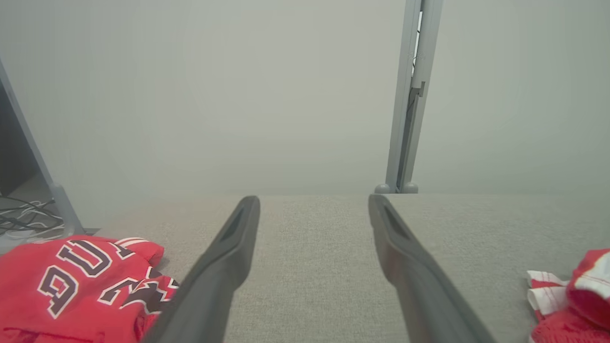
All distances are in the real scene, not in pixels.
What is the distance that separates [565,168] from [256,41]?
82.5 cm

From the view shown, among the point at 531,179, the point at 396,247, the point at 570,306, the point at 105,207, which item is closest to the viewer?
the point at 396,247

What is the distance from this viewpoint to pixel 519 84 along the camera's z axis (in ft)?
1.945

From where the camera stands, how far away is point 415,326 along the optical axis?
0.063m

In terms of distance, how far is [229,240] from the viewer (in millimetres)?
82

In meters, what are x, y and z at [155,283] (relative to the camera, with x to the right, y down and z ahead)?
(-0.131, 0.098, 0.238)

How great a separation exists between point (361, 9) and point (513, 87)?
0.389 m

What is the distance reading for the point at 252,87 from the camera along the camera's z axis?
64.6 centimetres

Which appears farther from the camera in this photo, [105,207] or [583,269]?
[105,207]

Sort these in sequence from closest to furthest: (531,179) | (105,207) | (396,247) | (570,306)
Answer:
(396,247) → (570,306) → (531,179) → (105,207)

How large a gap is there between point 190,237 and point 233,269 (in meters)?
0.304

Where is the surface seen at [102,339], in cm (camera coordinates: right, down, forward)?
(-14.1, 11.7, 18.5)

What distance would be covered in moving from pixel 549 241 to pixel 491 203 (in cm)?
10.6

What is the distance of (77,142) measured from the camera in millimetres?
746

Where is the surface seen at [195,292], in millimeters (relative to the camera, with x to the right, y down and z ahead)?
(-26, 29, 65)

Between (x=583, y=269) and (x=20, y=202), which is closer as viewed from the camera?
(x=583, y=269)

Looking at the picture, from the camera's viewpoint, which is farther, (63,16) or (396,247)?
(63,16)

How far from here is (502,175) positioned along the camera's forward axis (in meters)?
0.687

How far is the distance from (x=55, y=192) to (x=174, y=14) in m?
0.651

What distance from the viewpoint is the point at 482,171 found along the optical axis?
69.1cm

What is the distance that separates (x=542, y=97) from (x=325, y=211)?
602 mm

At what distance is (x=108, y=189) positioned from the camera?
0.810 metres

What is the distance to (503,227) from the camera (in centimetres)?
33.3
